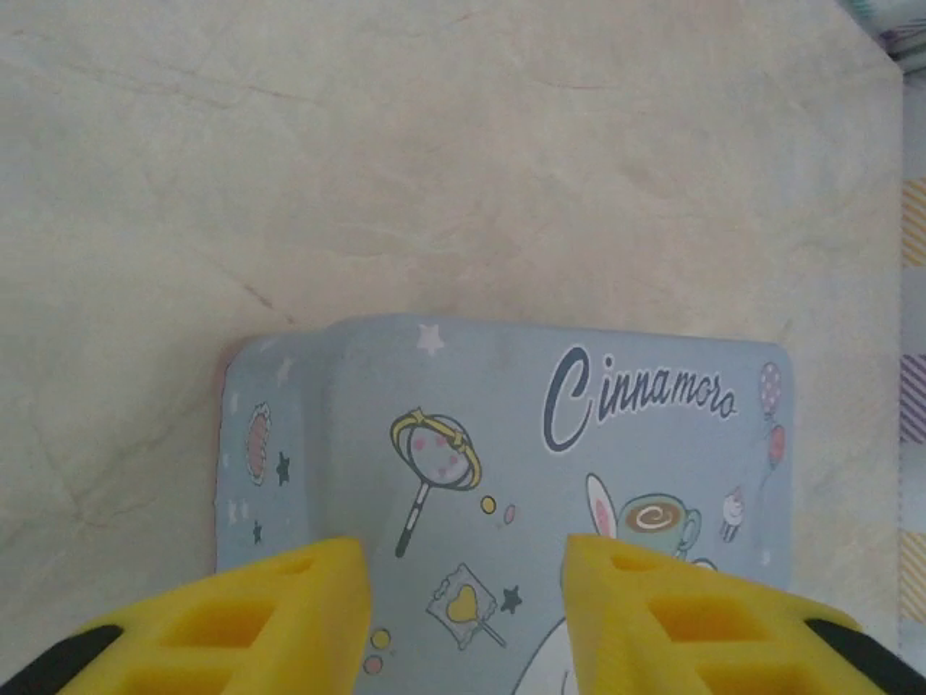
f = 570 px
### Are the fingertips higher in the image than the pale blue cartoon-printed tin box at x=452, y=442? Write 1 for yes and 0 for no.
0

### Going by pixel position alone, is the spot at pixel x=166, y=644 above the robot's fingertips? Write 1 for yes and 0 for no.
0

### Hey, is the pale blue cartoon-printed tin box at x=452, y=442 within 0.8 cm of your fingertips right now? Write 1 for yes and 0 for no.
0

